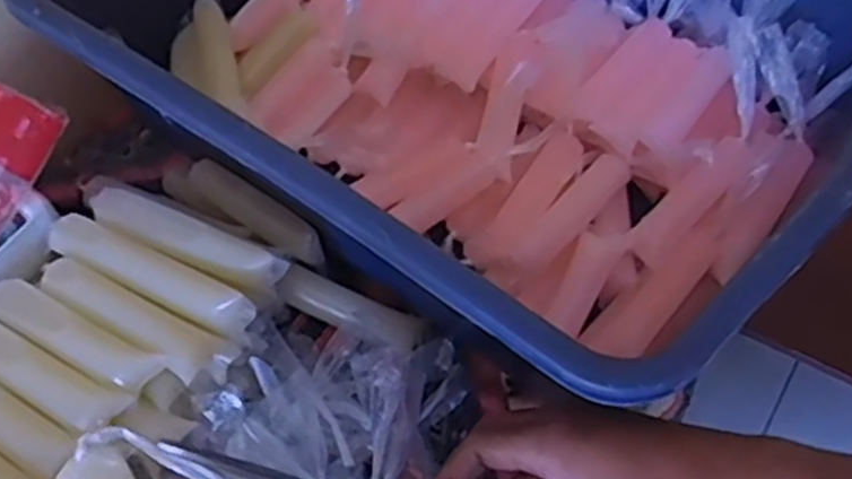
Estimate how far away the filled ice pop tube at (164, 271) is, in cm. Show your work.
Endpoints: (53, 225), (248, 323)
Actual span ≈ 12.5 cm
Span in the image = √((248 − 53)² + (323 − 225)²) = 218 px
Focal length ≈ 870 px
Distance from the camera = focal length × actual span ÷ span in the image = 870 × 12.5 ÷ 218 = 49.9 cm
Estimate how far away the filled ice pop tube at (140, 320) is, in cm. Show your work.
Endpoints: (42, 275), (226, 372)
Actual span ≈ 11.6 cm
Span in the image = √((226 − 42)² + (372 − 275)²) = 208 px
Distance from the camera = focal length × actual span ÷ span in the image = 870 × 11.6 ÷ 208 = 48.5 cm
